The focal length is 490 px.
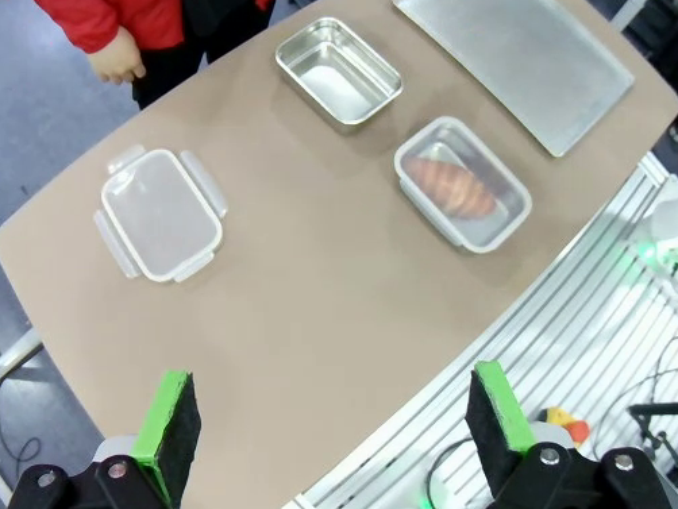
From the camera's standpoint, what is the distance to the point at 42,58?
1.68 m

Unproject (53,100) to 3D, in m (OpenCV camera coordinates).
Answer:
(-1.124, -0.601, 1.634)

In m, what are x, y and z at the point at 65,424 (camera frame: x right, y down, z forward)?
(-0.902, 0.569, 1.380)

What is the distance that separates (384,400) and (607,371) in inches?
18.77

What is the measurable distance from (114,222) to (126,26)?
0.33m

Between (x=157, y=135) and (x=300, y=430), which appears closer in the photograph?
(x=300, y=430)

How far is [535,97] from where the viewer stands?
0.78 metres

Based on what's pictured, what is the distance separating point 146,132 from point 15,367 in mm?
1215

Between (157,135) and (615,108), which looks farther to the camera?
(615,108)

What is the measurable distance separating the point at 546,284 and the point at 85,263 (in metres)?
0.77

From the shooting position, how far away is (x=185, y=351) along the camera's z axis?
636 mm

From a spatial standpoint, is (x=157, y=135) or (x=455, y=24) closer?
(x=157, y=135)

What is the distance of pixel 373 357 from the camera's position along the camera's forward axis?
25.72 inches

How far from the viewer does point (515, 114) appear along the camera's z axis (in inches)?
29.95

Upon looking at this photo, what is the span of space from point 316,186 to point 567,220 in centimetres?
40.2

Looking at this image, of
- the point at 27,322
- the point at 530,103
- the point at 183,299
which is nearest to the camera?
the point at 183,299

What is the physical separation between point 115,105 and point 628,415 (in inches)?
72.71

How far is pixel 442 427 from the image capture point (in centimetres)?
76.7

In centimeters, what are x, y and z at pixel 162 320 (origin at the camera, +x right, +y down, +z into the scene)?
(-24.3, 9.2, 64.4)

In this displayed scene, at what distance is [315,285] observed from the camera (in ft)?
2.20

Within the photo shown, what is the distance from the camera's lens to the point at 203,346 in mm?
639

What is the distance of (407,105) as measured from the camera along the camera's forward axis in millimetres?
752

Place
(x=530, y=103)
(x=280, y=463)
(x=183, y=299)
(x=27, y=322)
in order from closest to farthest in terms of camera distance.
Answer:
(x=280, y=463), (x=183, y=299), (x=530, y=103), (x=27, y=322)
